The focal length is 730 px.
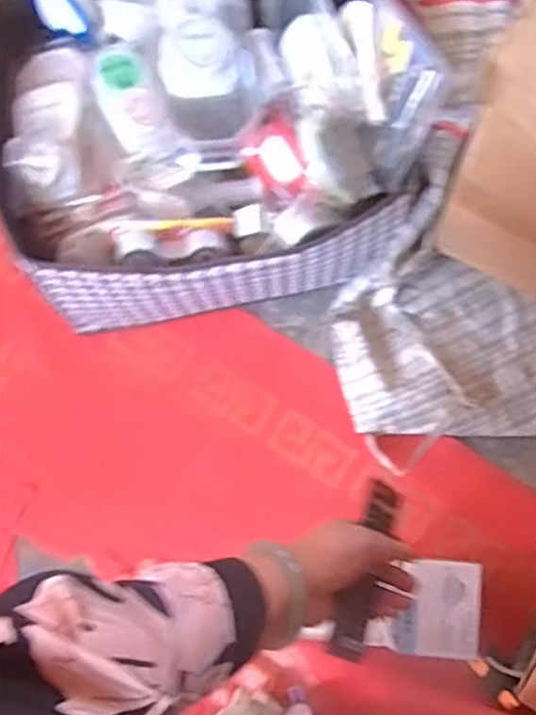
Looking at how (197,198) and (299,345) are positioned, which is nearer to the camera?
(197,198)

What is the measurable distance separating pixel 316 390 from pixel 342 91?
0.315m

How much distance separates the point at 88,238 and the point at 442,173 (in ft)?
1.226

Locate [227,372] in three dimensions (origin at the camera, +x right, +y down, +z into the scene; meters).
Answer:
(-0.047, 0.023, 0.897)

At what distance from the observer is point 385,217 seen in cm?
78.7

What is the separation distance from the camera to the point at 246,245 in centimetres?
81.9

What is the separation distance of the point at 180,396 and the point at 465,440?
0.343 meters

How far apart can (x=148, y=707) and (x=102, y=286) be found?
55.6cm

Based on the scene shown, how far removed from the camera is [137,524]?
2.804 ft

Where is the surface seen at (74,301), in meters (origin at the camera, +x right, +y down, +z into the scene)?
(-0.202, -0.052, 0.818)

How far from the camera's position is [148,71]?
2.640 ft

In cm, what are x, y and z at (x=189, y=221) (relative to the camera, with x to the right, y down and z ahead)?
(-7.7, -13.0, 78.7)

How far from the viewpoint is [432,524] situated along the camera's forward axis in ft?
2.694

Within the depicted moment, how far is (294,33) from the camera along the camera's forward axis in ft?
2.646

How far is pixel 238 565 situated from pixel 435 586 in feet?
1.013

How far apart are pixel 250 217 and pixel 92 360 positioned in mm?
282

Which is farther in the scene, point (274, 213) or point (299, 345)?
point (299, 345)

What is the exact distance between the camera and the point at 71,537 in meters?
0.853

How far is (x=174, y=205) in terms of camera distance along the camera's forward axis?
0.799 m

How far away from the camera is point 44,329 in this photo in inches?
36.68
